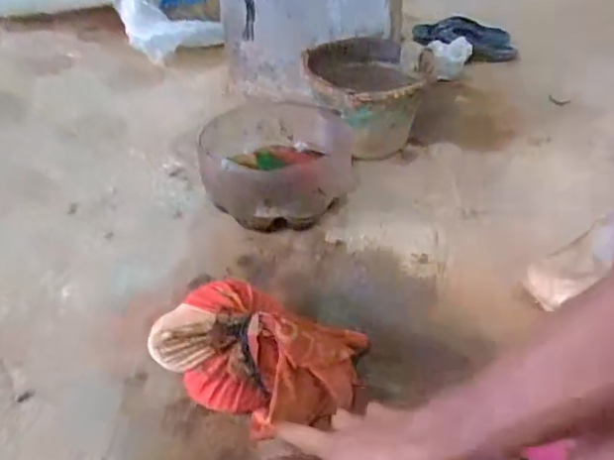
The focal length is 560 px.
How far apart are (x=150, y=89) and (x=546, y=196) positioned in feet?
3.023

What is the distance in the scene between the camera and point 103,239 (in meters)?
0.903

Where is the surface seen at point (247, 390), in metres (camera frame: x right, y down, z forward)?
(-0.066, 0.175, 0.619)

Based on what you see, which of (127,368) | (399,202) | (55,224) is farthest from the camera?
(399,202)

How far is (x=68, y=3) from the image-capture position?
5.464ft

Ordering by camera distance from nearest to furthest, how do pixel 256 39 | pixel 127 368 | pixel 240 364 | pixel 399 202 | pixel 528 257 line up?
pixel 240 364
pixel 127 368
pixel 528 257
pixel 399 202
pixel 256 39

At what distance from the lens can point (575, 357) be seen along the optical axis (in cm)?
34.7

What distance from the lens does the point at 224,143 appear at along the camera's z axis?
1024mm

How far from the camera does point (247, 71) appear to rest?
1283 millimetres

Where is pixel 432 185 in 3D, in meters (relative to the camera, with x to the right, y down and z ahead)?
(0.231, -0.081, 1.041)

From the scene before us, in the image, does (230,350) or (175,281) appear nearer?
(230,350)

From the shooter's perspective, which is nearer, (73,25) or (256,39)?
(256,39)

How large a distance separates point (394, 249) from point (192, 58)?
2.945ft

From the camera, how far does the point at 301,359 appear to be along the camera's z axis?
0.620 meters

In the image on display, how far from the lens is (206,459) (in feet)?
1.966

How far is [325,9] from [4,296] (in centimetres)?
85.2

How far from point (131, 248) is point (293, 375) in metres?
0.407

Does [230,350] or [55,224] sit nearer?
[230,350]

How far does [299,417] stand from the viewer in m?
0.615

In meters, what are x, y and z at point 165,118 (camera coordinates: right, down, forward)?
(-0.325, -0.256, 1.299)

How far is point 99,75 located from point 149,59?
0.129 m

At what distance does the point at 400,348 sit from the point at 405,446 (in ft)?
1.037

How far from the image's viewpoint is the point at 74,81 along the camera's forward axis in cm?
137.9
